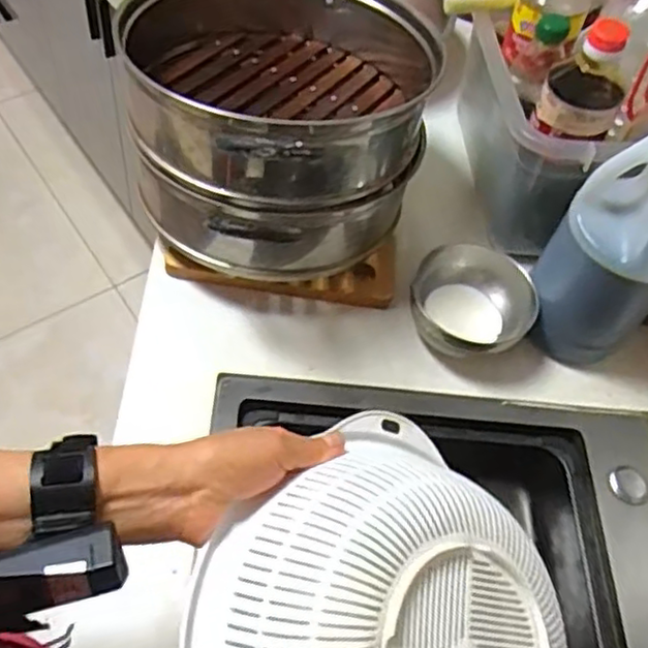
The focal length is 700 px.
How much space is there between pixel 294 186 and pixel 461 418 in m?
0.292

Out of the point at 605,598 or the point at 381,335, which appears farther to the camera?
the point at 381,335

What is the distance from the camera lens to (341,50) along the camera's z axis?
2.649 ft

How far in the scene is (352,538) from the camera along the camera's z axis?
0.397m

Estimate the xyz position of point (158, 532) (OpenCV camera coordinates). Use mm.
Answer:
(-98, 124, 414)

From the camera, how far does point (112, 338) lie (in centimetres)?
158.2

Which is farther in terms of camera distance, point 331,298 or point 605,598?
point 331,298

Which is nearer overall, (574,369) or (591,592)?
(591,592)

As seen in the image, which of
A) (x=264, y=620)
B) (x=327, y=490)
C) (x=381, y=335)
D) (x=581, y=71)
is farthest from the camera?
(x=381, y=335)

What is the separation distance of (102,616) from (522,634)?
1.237 ft

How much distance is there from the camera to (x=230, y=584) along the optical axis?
16.04 inches

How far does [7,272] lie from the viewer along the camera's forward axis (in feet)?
5.504

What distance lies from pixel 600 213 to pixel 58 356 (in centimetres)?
125.9

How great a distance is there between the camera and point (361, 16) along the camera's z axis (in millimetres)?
804

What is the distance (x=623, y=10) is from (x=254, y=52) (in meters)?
0.386

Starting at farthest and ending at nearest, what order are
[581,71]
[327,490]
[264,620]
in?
[581,71] > [327,490] > [264,620]

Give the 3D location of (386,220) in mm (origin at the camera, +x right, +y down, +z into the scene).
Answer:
(64, -109, 740)

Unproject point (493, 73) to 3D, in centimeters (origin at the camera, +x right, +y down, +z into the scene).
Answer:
(18.0, -26.8, 75.7)

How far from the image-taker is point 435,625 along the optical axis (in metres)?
0.401

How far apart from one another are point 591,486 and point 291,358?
319mm

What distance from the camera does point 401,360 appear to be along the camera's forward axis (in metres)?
0.741

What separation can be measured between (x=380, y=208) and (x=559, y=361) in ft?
0.824

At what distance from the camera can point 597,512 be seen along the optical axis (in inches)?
27.59
